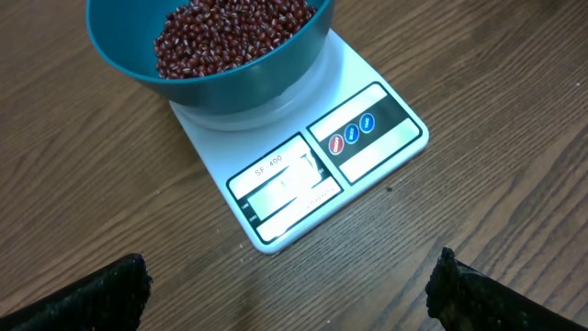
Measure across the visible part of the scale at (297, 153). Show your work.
Physical size: about 15.2 cm
Edge pixels: (216, 183), (378, 74)
Size in the image = sqrt((378 - 216)^2 + (183 - 74)^2) = 195 px
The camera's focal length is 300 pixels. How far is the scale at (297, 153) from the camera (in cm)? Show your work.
Distance = focal length * physical size / size in the image = 300 * 15.2 / 195 = 23.4 cm
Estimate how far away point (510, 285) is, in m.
0.19
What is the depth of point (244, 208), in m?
0.21
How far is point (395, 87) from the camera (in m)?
0.25
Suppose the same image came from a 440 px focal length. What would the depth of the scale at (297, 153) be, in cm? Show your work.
Distance = focal length * physical size / size in the image = 440 * 15.2 / 195 = 34.3 cm
